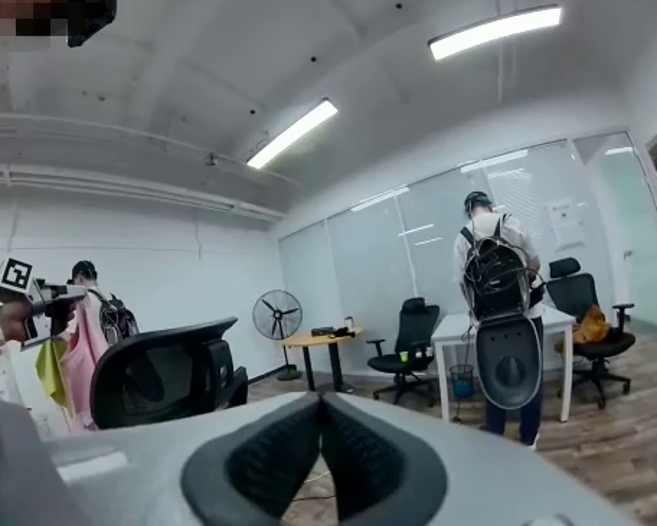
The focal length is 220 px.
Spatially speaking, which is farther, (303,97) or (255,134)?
(255,134)

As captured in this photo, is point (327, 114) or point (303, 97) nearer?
point (327, 114)

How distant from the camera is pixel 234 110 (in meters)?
2.529

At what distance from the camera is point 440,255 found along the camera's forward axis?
2396mm

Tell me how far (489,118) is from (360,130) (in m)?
1.764

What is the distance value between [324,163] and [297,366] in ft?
11.535

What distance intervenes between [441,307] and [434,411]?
3.854ft

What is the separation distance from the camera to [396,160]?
108.24 inches

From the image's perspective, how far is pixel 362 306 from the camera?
9.594 ft

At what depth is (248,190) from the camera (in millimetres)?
3776

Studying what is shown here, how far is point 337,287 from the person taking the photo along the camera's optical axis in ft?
10.402

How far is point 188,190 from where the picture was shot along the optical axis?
8.009 feet

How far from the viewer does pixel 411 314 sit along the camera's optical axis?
2426 mm

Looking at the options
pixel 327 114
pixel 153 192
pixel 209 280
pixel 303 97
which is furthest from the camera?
pixel 209 280

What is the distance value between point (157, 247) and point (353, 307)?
2.863 metres

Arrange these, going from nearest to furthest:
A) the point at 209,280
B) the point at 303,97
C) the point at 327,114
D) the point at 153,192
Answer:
the point at 327,114 < the point at 153,192 < the point at 303,97 < the point at 209,280

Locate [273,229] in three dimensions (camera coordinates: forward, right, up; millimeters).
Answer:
(4091, -1062, 647)

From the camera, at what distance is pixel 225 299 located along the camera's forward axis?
3.106 m

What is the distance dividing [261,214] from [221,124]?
151.2 cm

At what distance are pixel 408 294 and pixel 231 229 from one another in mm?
2963

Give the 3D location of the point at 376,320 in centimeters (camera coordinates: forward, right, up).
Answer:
(279.3, 65.2, -76.8)

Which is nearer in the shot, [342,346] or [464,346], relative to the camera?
[464,346]

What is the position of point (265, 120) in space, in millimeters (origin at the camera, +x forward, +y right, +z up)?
(2825, -892, 2086)
